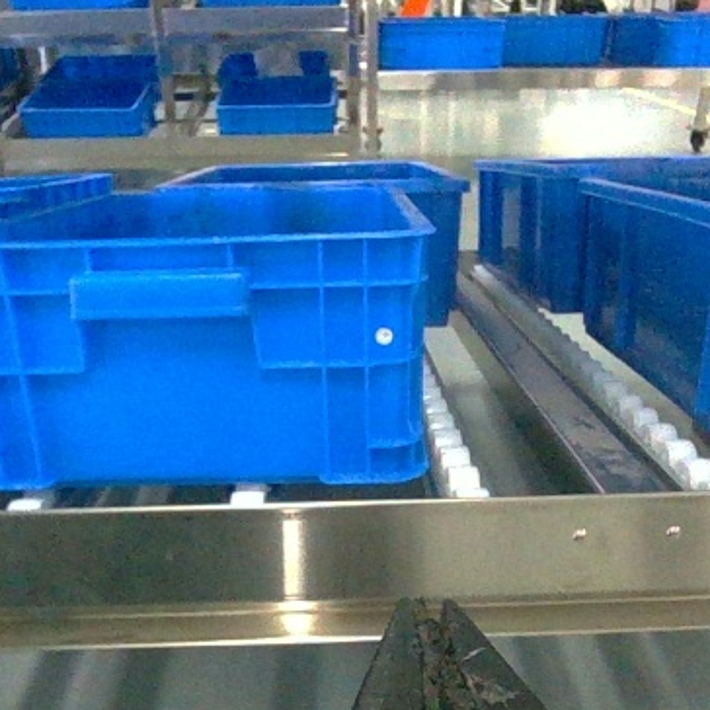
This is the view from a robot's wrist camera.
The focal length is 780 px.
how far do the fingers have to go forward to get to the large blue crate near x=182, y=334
The large blue crate near x=182, y=334 is 36.3 cm ahead.
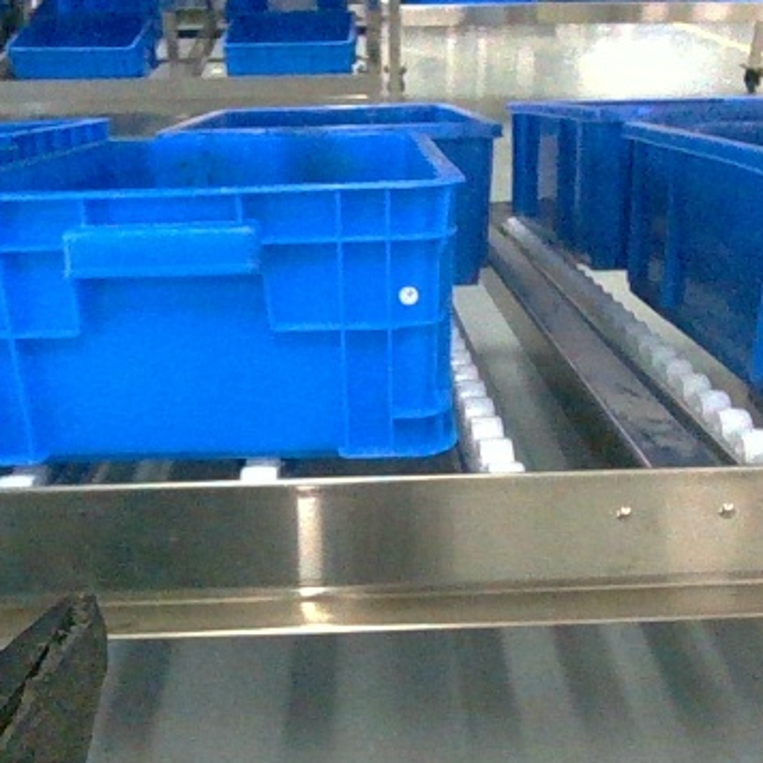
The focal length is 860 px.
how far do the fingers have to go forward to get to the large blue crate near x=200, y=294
The large blue crate near x=200, y=294 is 36.4 cm ahead.
